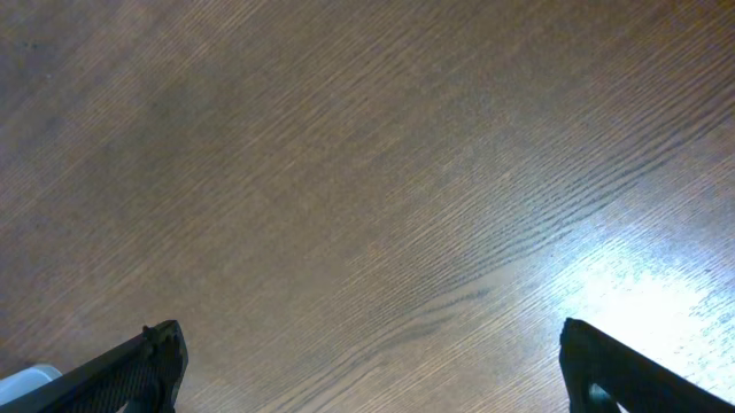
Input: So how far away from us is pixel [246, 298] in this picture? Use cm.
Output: Pixel [246, 298] appears at a camera distance of 29.6 cm.
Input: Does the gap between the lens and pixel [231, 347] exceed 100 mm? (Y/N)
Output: Y
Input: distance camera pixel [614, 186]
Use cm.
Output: Pixel [614, 186] is at a depth of 26.9 cm.
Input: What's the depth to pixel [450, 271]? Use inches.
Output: Pixel [450, 271] lies at roughly 11.2 in from the camera.
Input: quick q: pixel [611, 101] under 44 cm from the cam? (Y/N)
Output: Y
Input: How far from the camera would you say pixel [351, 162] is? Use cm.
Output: From the lens, pixel [351, 162] is about 28.1 cm away.
